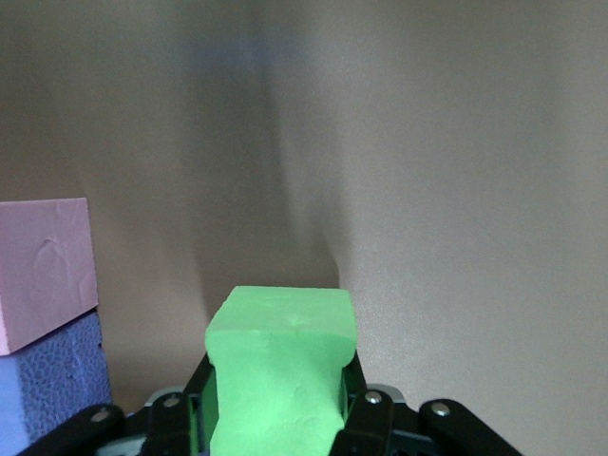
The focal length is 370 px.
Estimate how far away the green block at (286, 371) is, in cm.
13.9
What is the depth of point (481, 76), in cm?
19.5
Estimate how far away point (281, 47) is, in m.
0.19
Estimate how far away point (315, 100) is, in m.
0.20
